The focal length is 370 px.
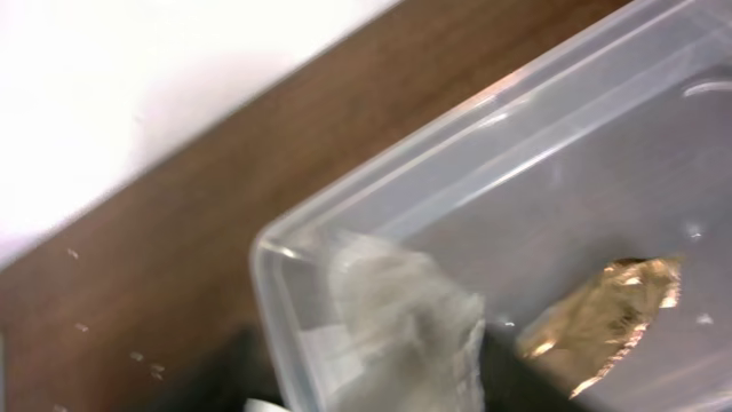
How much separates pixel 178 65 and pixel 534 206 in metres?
0.30

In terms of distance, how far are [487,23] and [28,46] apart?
340 millimetres

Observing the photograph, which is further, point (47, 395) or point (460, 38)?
point (47, 395)

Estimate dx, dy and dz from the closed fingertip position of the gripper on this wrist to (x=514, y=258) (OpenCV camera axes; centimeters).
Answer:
(10.2, 0.1, 15.4)

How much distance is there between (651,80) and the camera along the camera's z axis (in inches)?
9.34

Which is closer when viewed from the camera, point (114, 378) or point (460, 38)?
point (460, 38)

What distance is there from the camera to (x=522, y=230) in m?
0.25

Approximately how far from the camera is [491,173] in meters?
0.26

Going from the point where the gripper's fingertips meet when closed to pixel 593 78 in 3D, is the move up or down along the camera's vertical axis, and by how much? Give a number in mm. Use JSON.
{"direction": "up", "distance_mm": 108}

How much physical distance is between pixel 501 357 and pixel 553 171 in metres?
0.22

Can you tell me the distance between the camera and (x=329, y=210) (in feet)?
0.67

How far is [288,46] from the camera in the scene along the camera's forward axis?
0.34 meters

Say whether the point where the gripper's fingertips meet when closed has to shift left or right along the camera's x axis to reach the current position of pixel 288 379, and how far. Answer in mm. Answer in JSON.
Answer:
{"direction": "left", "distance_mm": 34}

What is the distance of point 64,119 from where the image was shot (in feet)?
1.02

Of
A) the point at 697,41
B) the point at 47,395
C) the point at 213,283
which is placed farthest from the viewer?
the point at 47,395

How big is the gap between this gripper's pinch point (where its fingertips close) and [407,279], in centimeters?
16.8

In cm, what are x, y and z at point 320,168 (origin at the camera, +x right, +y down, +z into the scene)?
(-3.6, -3.1, 32.3)

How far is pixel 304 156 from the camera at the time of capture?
0.33m

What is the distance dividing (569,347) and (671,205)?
0.11 m

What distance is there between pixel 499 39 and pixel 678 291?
0.704 ft

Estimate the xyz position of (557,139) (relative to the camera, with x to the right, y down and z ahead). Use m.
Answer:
(0.134, -0.045, 0.254)

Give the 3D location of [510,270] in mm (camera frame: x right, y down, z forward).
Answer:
(99, 44, 248)

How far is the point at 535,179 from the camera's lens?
0.26 meters

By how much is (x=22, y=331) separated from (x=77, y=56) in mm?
315

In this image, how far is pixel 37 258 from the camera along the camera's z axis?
419mm

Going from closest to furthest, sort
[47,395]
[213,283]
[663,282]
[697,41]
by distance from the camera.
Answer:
[663,282] → [697,41] → [213,283] → [47,395]

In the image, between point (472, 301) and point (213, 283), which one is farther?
point (213, 283)
